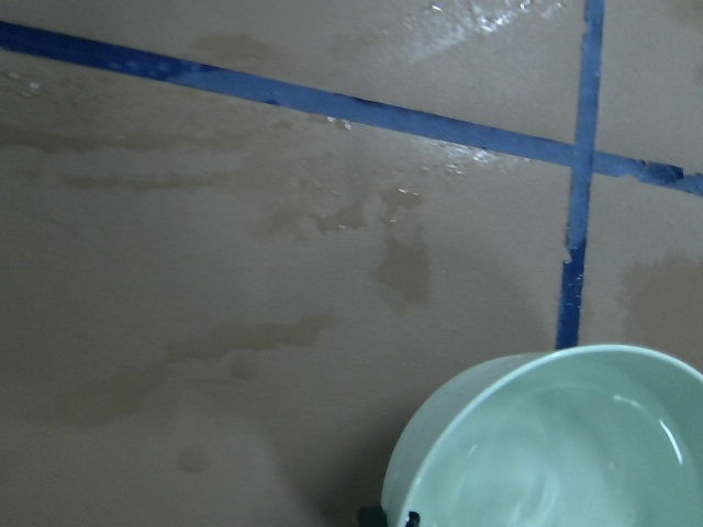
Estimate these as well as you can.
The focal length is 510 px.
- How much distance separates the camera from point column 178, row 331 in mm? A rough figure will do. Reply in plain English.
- It's 186 millimeters away.
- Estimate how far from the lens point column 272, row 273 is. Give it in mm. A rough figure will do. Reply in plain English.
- It's 193 millimeters away.
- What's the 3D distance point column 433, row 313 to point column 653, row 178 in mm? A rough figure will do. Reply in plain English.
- Just about 119 millimeters.
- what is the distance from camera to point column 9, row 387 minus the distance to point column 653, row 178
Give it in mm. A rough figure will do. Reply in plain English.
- Around -53 millimeters, I think.
